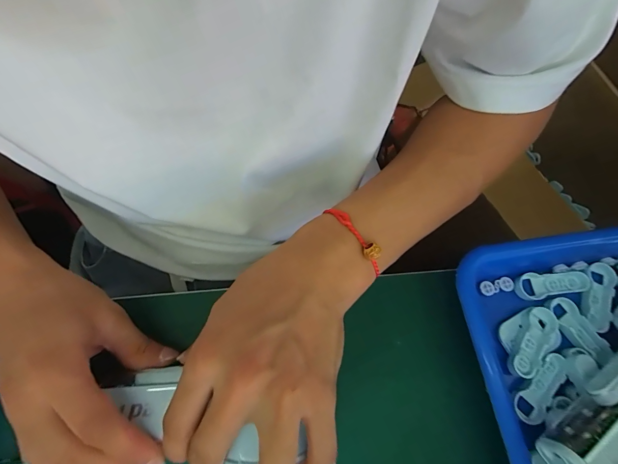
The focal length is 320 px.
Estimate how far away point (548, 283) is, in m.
0.227
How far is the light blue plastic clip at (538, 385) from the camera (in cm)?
20.9
